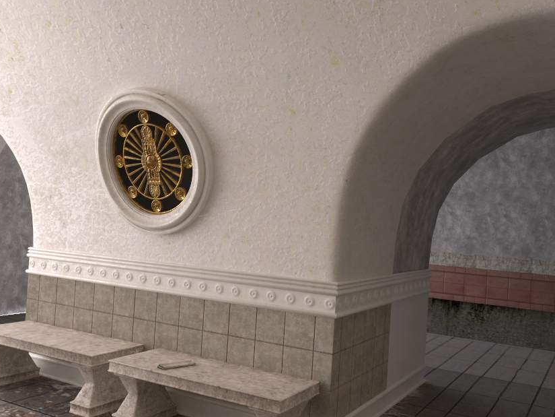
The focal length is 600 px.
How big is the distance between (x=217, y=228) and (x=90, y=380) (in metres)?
1.61

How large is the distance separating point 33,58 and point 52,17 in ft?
1.85

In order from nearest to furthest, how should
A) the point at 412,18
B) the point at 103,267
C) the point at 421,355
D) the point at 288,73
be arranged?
1. the point at 412,18
2. the point at 288,73
3. the point at 103,267
4. the point at 421,355

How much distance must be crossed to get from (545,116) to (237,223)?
329cm

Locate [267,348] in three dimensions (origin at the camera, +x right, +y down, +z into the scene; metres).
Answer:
(-0.08, 1.07, 4.56)

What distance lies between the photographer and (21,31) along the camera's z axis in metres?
5.01

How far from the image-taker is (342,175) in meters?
4.21

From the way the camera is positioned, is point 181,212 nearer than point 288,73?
No

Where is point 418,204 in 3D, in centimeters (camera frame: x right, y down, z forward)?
(138, -4, 586)

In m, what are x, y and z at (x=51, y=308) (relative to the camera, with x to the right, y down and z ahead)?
(-2.20, 0.97, 5.72)

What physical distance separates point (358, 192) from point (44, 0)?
2.88 meters

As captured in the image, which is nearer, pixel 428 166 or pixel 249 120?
pixel 249 120

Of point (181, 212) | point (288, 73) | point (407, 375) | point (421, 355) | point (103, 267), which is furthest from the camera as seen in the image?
point (421, 355)

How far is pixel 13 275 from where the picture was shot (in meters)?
8.86

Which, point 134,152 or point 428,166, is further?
point 428,166

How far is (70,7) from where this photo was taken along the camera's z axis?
461 centimetres

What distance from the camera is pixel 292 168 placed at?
173 inches

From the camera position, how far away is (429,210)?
20.6 ft

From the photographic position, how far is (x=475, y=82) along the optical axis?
14.3ft

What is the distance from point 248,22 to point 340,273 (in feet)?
6.16

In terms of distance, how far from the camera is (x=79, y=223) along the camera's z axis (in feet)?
18.3

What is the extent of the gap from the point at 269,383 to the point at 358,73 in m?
2.20

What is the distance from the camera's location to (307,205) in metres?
4.39
